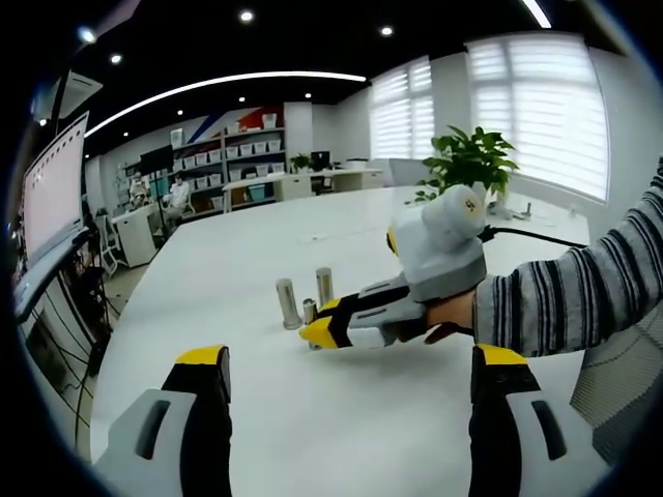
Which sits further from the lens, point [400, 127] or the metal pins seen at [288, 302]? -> Given the metal pins seen at [288, 302] and point [400, 127], the farther one from the lens is point [400, 127].
